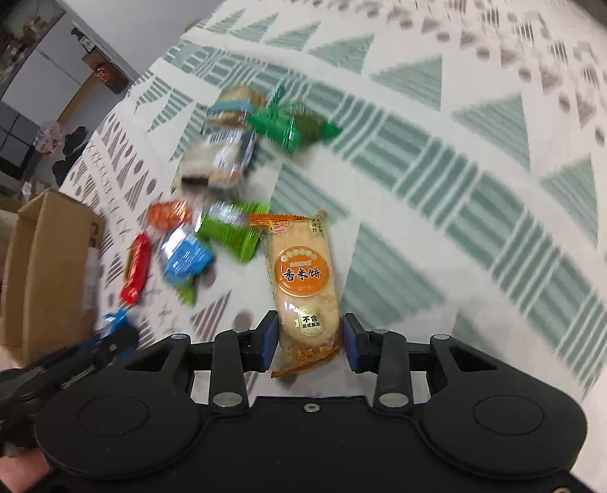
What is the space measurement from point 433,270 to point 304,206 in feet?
0.326

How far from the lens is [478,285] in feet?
0.495

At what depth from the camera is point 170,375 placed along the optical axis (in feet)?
0.207

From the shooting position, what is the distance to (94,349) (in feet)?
0.495

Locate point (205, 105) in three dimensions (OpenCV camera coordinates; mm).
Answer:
(-122, -166, 278)

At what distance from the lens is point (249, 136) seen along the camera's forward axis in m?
0.225

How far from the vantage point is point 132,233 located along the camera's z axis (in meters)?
0.260

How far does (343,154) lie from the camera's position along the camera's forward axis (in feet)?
0.662

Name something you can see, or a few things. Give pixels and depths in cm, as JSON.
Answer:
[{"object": "orange rice cracker pack", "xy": [304, 288], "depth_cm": 14.0}]

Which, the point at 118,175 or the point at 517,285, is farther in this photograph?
the point at 118,175

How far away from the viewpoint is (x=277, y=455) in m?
0.041

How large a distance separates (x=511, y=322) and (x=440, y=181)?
104 mm

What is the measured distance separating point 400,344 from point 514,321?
0.113 m

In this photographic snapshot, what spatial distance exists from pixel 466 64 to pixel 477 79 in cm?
2.3

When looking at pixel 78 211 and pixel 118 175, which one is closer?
pixel 78 211

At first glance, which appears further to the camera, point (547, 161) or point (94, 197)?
point (94, 197)

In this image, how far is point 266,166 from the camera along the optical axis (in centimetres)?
22.2

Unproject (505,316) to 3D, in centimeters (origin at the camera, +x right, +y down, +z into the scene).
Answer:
(12.1, 4.1, 14.3)
